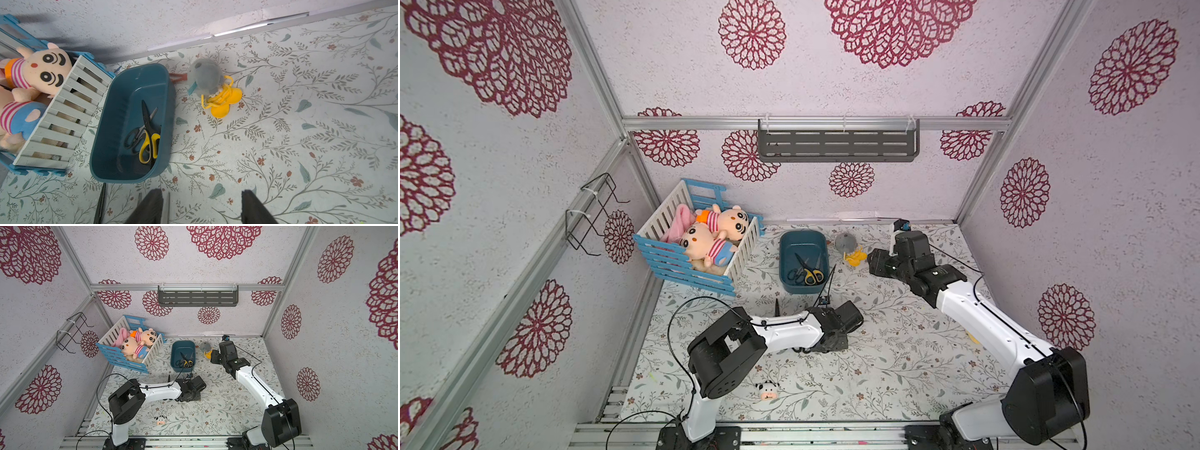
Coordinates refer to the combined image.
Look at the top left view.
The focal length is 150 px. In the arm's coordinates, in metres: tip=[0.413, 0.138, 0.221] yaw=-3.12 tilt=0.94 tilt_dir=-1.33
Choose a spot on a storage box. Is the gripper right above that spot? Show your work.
Storage box: pixel (107, 120)
Going straight down, the gripper lands at: (233, 194)
Gap right in the picture ~ -0.276 m
Gap up in the picture ~ 0.141 m
Picture right, in the arm's axes = (cos(yaw), sin(yaw)) = (cos(-3.12), sin(-3.12)) = (-1.000, -0.022)
Picture up, in the arm's axes = (-sin(yaw), cos(yaw)) = (0.022, -1.000)
Move = gap right * picture right + gap up * picture up = -0.276 * (-1.000, -0.022) + 0.141 * (0.022, -1.000) = (0.279, -0.135) m
Target = tip + move = (0.413, 0.138) + (0.279, -0.135) = (0.692, 0.003) m
Distance to move = sqrt(0.279**2 + (-0.135)**2) = 0.310 m
Lined up (within 0.02 m)? 0.310 >= 0.02, so no
